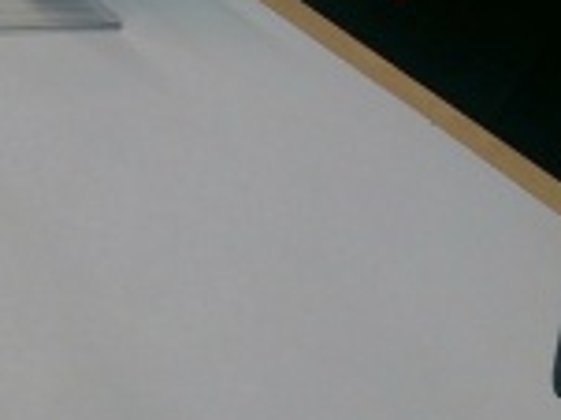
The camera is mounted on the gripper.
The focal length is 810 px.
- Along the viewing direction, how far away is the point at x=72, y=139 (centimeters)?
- About 30.8 cm
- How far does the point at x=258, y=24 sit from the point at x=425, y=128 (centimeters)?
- About 11.6 cm
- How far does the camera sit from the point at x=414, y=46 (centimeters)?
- About 201.7 cm
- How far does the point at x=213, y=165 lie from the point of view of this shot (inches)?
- About 13.4 in
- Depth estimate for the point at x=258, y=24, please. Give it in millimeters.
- About 492 mm
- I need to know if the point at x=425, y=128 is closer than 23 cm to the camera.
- No
